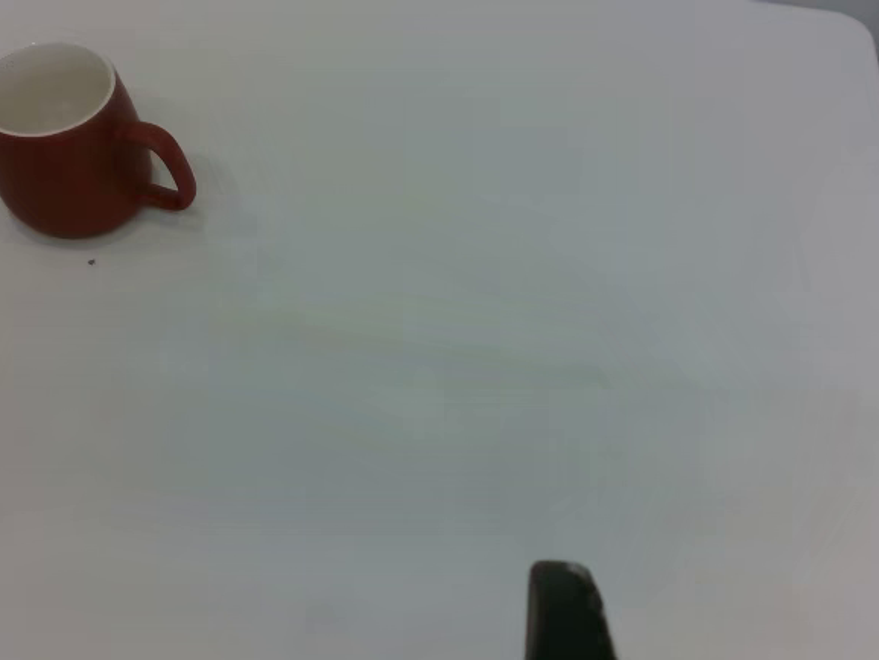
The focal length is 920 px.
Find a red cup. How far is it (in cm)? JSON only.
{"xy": [66, 145], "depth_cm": 51.3}
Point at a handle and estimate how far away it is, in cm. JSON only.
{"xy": [154, 137], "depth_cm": 54.1}
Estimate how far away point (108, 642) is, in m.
0.46
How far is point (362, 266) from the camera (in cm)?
58.0
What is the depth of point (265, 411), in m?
0.53
